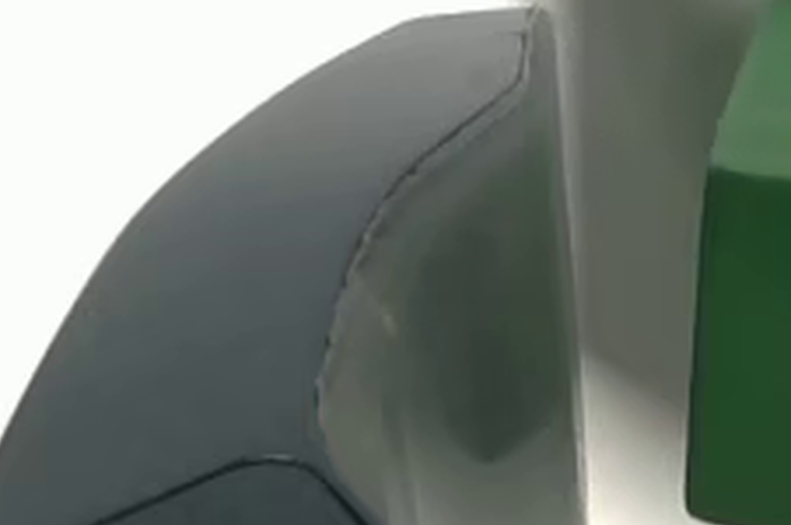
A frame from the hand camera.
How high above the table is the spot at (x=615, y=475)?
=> 0.0 centimetres
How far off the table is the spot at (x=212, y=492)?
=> 9.0 centimetres
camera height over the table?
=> 13.7 centimetres
